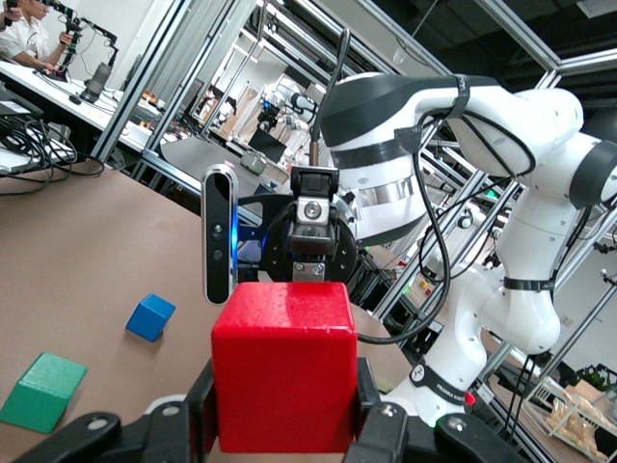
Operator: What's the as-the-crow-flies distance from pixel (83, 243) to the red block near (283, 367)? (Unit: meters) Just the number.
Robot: 0.769
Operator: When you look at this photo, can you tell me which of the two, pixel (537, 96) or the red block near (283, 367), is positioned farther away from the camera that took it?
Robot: pixel (537, 96)
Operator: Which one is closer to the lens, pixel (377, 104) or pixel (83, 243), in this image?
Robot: pixel (377, 104)
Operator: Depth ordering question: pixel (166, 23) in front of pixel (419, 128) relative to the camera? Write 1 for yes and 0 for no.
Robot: 0
